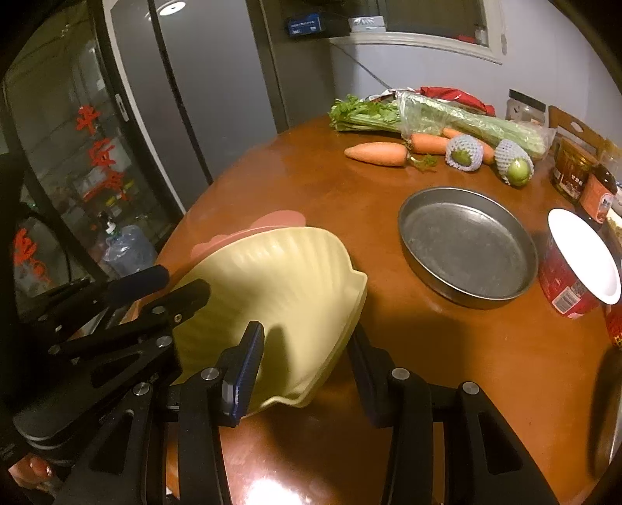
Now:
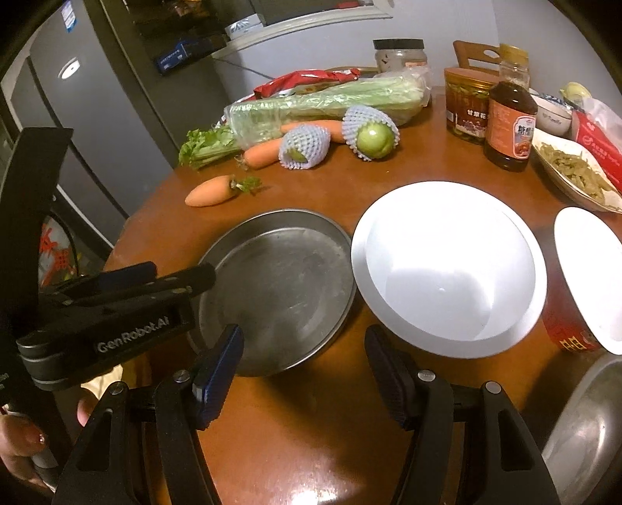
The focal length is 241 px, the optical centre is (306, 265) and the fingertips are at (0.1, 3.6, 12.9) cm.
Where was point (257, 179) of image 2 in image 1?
[435, 161]
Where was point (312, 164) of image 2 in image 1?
[470, 169]
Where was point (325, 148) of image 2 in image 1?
[480, 162]
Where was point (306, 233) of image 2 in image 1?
[484, 217]
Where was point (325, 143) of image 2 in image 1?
[481, 157]
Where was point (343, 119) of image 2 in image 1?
[498, 145]
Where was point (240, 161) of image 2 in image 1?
[406, 140]
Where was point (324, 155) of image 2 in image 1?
[478, 167]
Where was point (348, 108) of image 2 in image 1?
[502, 139]
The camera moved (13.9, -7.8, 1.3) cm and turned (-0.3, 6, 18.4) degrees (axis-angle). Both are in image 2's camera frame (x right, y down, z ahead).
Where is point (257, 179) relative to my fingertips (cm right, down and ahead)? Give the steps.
Same point in image 1: (435, 161)
Lens distortion: too large to triangulate
Depth ≈ 25.1 cm
Right of the camera ≈ -5.4 cm
Down from the camera ≈ -9.6 cm
Offset = (right, down, depth) - fingertips = (-5.4, -9.6, 25.1) - (0.1, 3.6, 12.9) = (-5.5, -13.2, 12.2) cm
Is that point where the fingertips would close? no
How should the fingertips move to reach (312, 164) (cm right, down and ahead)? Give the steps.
Same point in image 1: (470, 169)
Lens distortion: too large to triangulate
Depth ≈ 26.0 cm
Right of the camera ≈ 0.6 cm
Down from the camera ≈ -11.7 cm
Offset = (right, down, depth) - fingertips = (0.6, -11.7, 26.0) - (0.1, 3.6, 12.9) = (0.5, -15.3, 13.1) cm
Is that point where the fingertips would close? no
